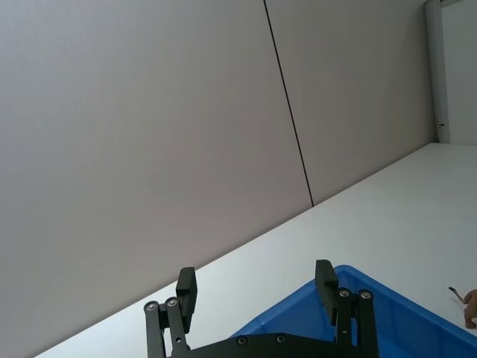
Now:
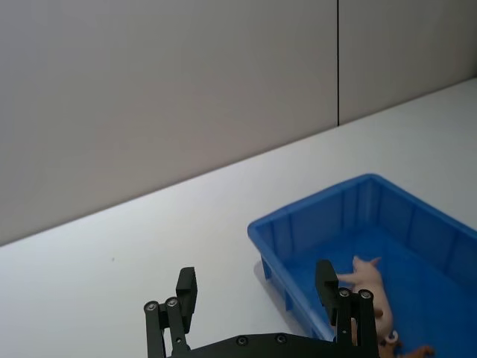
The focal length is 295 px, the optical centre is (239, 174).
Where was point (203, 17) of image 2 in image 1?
[164, 131]
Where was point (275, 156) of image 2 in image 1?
[253, 248]
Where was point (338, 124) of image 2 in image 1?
[313, 205]
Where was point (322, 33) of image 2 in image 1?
[279, 127]
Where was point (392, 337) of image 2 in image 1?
out of view
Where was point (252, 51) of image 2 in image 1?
[214, 152]
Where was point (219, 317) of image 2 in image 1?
out of view
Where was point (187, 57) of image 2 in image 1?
[152, 167]
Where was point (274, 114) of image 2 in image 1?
[246, 206]
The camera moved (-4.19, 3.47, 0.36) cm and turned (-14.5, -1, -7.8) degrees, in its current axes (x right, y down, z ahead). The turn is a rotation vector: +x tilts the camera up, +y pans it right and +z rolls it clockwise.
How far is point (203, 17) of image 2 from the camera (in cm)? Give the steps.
In image 1: (164, 131)
Lens distortion: small
With the camera's turn undone = (164, 131) rotated by (14.5, 1, 7.8) degrees = (176, 40)
Parallax in x = 176 − 203 = -27 px
Pixels from centre = 176 − 239 = -63 px
Depth = (focal length × move right − pixels from centre × move ahead) ÷ parallax = (295 × (-4.19) − (-63) × 0.36) ÷ (-27) = (-1236.05 − (-22.68)) ÷ (-27) = -1213.37 ÷ (-27) = 44.9 cm
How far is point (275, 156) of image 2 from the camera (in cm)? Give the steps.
In image 1: (253, 248)
Lens distortion: small
With the camera's turn undone = (253, 248) rotated by (14.5, 1, 7.8) degrees = (253, 174)
Parallax in x = 253 − 275 = -22 px
Pixels from centre = 253 − 239 = 14 px
Depth = (focal length × move right − pixels from centre × move ahead) ÷ parallax = (295 × (-4.19) − 14 × 0.36) ÷ (-22) = (-1236.05 − 5.04) ÷ (-22) = -1241.09 ÷ (-22) = 56.4 cm
